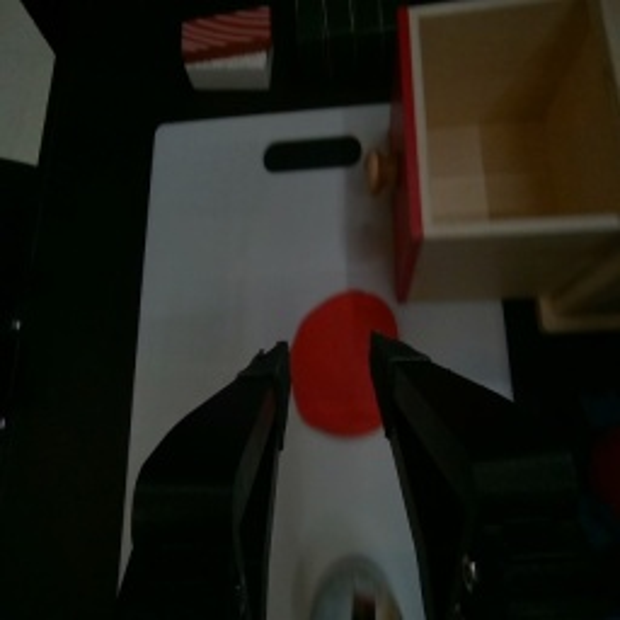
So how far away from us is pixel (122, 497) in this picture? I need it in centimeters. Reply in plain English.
From where the picture was taken, pixel (122, 497) is about 26.8 centimeters away.
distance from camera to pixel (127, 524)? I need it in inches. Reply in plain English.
Measured from the camera, pixel (127, 524) is 10.4 inches away.
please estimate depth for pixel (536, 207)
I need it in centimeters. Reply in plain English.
Pixel (536, 207) is at a depth of 27.8 centimeters.
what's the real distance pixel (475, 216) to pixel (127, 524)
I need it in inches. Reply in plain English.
Pixel (475, 216) and pixel (127, 524) sit about 11.9 inches from each other.
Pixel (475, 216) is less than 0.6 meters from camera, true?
Yes.
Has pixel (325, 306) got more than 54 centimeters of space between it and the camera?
No.
